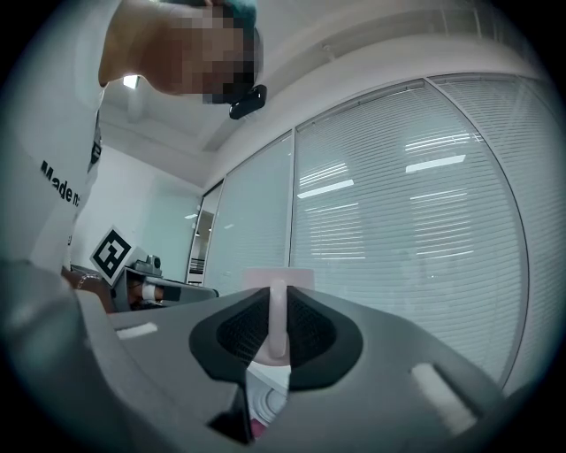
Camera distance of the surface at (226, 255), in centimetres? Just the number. 121.1
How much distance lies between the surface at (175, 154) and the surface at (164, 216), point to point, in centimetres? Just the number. 136.4
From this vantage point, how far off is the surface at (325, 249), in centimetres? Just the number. 65.4
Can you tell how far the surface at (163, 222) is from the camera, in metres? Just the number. 1.863
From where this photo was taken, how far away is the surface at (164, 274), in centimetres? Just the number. 175.6
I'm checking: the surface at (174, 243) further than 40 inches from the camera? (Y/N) Y
